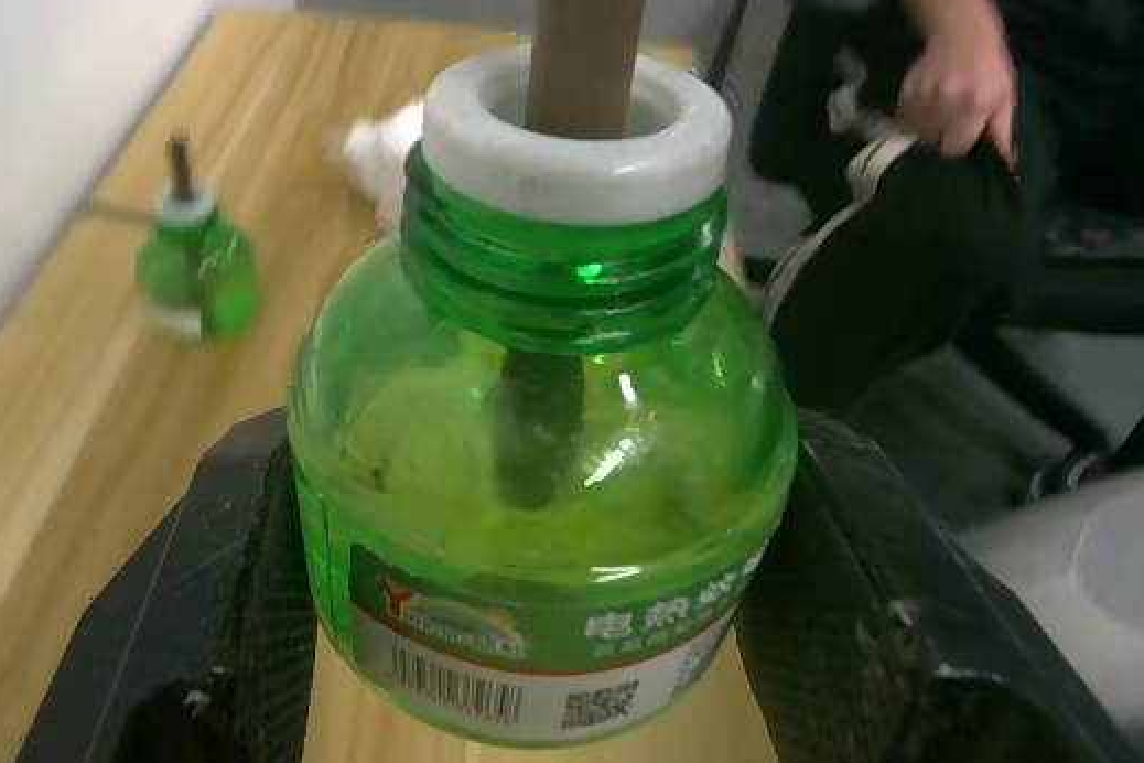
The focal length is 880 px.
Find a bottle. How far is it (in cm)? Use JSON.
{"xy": [516, 616], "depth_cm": 6.5}
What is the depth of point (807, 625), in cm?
7.2
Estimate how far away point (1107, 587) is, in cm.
28.6
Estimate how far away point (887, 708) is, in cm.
6.1
